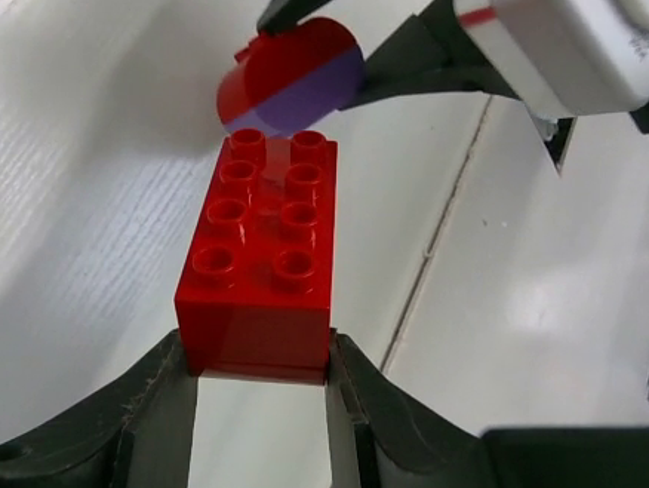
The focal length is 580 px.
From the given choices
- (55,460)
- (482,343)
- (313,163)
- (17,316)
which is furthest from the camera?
(482,343)

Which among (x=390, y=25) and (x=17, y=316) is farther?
(x=390, y=25)

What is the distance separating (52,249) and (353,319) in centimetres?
18.7

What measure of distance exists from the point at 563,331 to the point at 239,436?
0.40 meters

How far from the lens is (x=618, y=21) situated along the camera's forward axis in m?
0.11

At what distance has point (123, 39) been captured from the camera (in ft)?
0.81

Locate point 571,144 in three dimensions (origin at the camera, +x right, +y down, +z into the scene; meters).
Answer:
(0.241, -0.096, 0.588)

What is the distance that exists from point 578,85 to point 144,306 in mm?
194

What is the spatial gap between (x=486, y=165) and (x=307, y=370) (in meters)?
0.37

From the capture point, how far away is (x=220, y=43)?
286 mm

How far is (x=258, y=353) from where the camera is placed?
126 mm

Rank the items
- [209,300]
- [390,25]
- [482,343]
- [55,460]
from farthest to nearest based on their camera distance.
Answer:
[482,343] > [390,25] > [209,300] > [55,460]

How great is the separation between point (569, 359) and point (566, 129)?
22.6 centimetres

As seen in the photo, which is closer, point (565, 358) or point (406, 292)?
point (406, 292)

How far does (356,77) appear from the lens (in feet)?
0.85

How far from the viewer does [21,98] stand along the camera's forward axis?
217mm

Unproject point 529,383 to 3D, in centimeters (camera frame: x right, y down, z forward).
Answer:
(18.1, 12.4, 52.0)

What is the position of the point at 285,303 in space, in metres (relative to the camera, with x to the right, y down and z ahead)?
(-0.008, 0.012, 0.115)

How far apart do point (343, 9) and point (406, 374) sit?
23.3cm

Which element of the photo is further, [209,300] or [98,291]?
[98,291]

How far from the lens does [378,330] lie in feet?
1.22

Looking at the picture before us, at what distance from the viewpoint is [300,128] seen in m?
0.25

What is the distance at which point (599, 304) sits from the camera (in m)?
0.65
